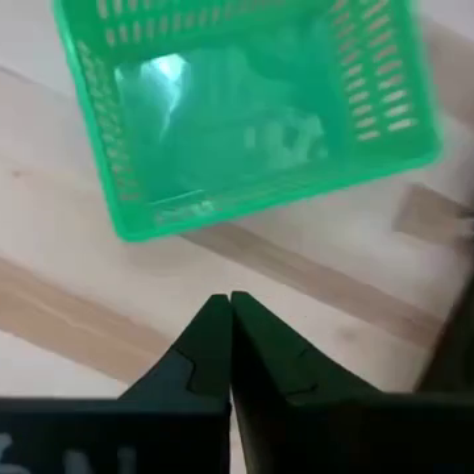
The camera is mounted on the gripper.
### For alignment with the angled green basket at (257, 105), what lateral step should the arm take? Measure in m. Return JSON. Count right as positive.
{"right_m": 0.030}

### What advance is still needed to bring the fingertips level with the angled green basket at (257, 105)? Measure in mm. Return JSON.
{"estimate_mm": 155}

